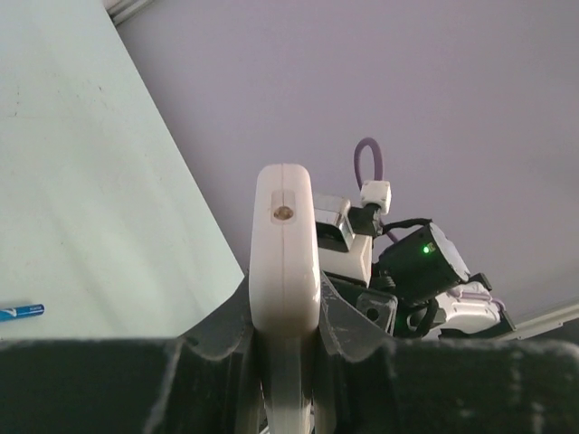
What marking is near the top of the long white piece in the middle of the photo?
A round brownish spot

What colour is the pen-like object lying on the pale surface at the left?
Blue

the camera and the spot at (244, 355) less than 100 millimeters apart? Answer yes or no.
Yes.

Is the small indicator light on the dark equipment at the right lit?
Yes, it is lit

